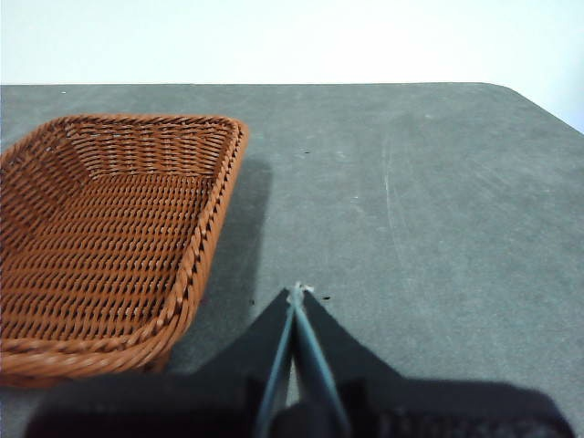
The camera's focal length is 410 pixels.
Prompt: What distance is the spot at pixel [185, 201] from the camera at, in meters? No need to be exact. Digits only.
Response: 0.38

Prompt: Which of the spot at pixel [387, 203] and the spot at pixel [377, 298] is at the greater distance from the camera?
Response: spot at pixel [387, 203]

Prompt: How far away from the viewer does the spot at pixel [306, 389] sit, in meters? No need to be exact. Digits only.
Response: 0.10

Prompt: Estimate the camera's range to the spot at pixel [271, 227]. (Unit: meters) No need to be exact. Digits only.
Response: 0.36

